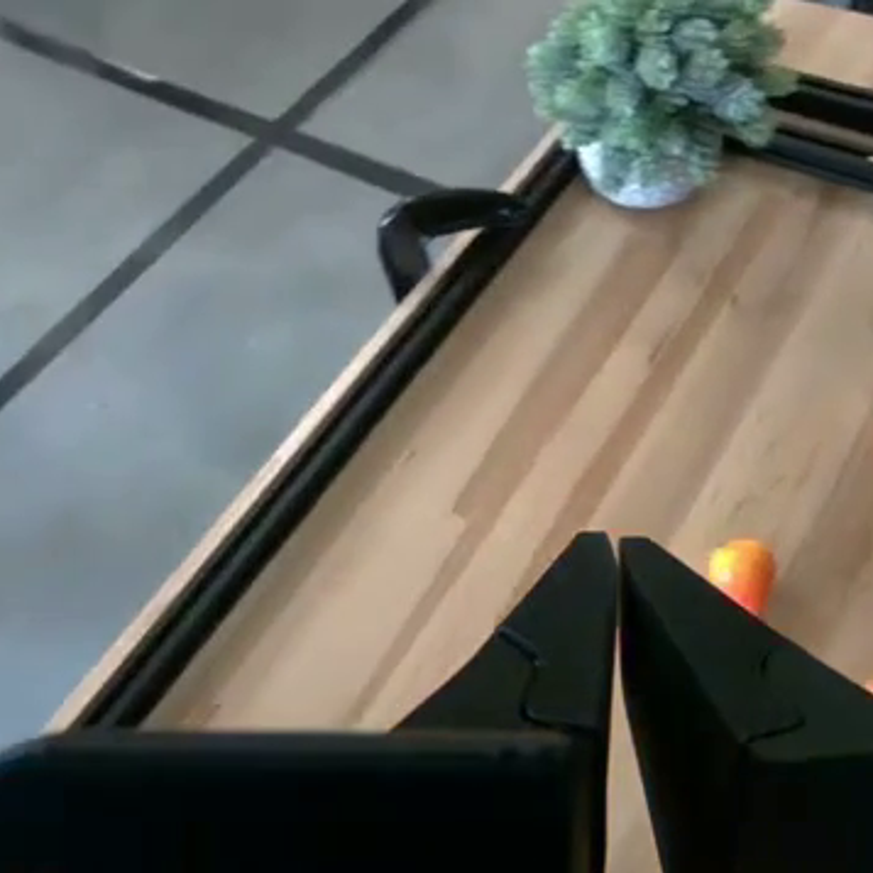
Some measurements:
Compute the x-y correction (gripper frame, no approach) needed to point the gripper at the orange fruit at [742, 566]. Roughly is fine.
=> 3 inches to the right and 5 inches down
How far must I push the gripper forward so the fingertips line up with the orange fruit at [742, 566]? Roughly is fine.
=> 9 inches
